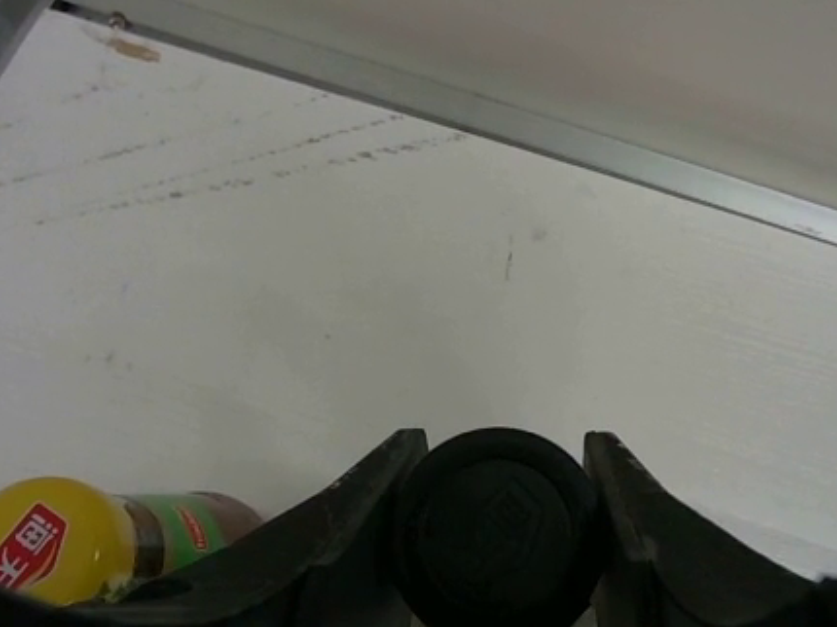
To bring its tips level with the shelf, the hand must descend 8.3 inches.
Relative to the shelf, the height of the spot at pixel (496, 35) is 1.5 inches.
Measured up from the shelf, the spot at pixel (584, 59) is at 1.6 inches.
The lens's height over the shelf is 14.1 inches.
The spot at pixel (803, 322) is 0.0 inches above the shelf.
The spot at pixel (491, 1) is 2.4 inches above the shelf.
